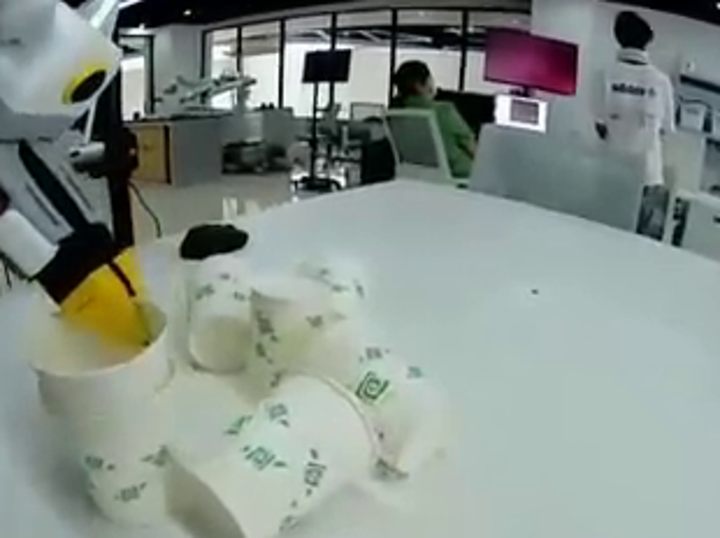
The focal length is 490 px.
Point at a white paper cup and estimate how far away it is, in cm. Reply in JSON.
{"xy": [400, 400], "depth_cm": 27.7}
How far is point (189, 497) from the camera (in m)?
0.260
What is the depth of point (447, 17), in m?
4.378
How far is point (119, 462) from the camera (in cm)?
22.2
